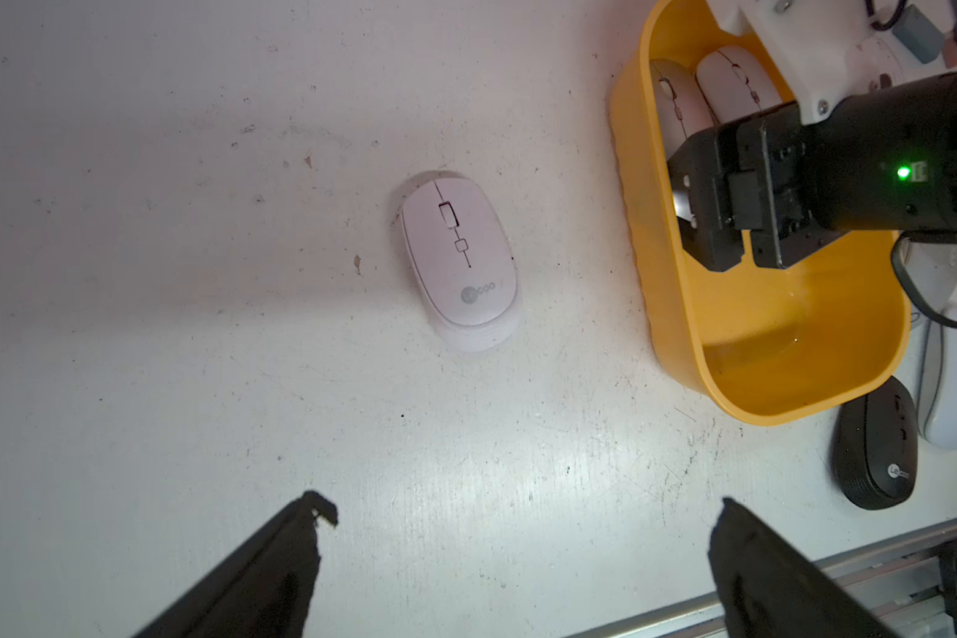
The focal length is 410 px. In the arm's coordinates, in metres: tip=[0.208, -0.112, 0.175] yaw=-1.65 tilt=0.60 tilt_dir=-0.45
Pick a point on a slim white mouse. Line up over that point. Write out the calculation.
Slim white mouse: pixel (456, 239)
Spot straight below the gripper: (446, 405)
Error right in the picture ≈ 0.002 m
Error up in the picture ≈ 0.091 m
Picture right, in the arm's axes = (cos(yaw), sin(yaw)) = (cos(-1.65), sin(-1.65)) = (-0.079, -0.997)
Picture up, in the arm's axes = (-sin(yaw), cos(yaw)) = (0.997, -0.079)
Move = error right × picture right + error up × picture up = 0.002 × (-0.079, -0.997) + 0.091 × (0.997, -0.079) = (0.091, -0.009) m
Target = tip + move = (0.208, -0.112) + (0.091, -0.009) = (0.299, -0.121) m
Distance to move = √(0.091² + (-0.009)²) = 0.091 m
Lined up already (within 0.02 m)? 0.091 ≥ 0.02, so no
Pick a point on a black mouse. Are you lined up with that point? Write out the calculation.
Black mouse: pixel (873, 456)
Spot straight below the gripper: (446, 405)
Error right in the picture ≈ 0.311 m
Error up in the picture ≈ -0.044 m
Picture right, in the arm's axes = (cos(yaw), sin(yaw)) = (cos(-1.65), sin(-1.65)) = (-0.079, -0.997)
Picture up, in the arm's axes = (-sin(yaw), cos(yaw)) = (0.997, -0.079)
Move = error right × picture right + error up × picture up = 0.311 × (-0.079, -0.997) + (-0.044) × (0.997, -0.079) = (-0.068, -0.307) m
Target = tip + move = (0.208, -0.112) + (-0.068, -0.307) = (0.140, -0.419) m
Distance to move = √((-0.068)² + (-0.307)²) = 0.314 m
Lined up (within 0.02 m)? 0.314 ≥ 0.02, so no
